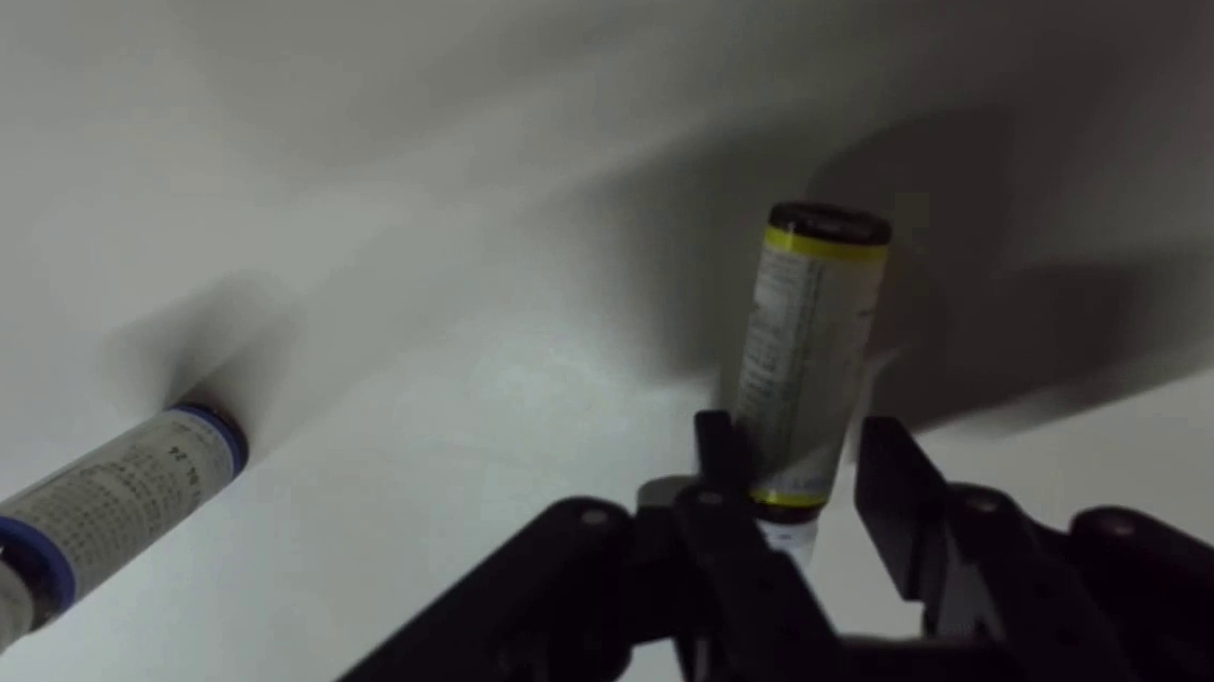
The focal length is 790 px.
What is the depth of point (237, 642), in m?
0.223
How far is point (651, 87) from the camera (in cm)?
16.0
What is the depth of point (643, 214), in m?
0.169
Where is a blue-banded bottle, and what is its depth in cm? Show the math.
Pixel: (115, 498)
Endpoints: (48, 476), (115, 573)
Apparent size = sqrt((115 - 48)**2 + (573 - 476)**2) = 118 px
Physical size ~ 2.4 cm
Depth = focal length * physical size / apparent size = 790 * 2.4 / 118 = 16.1 cm
